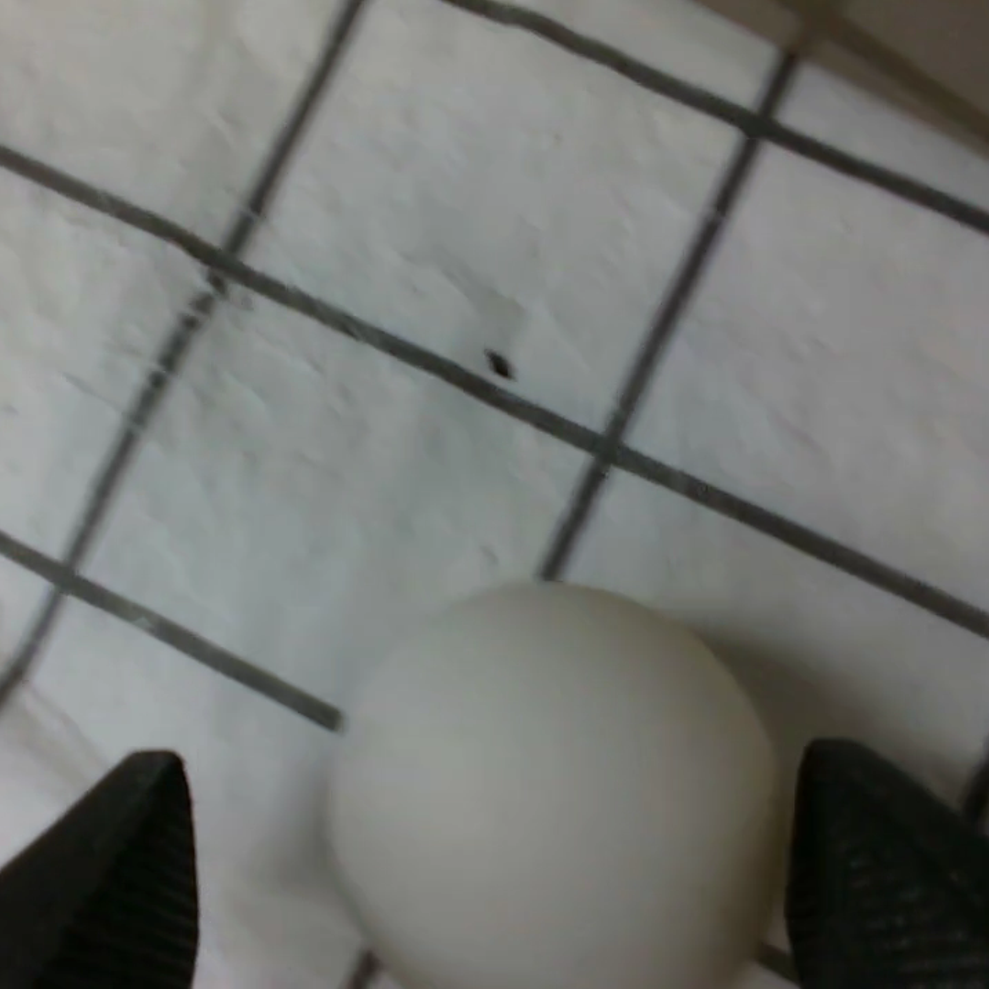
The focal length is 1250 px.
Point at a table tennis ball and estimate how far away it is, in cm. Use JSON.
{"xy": [557, 814], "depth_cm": 9.9}
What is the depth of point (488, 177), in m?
0.14
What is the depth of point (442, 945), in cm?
10.3
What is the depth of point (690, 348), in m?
0.14
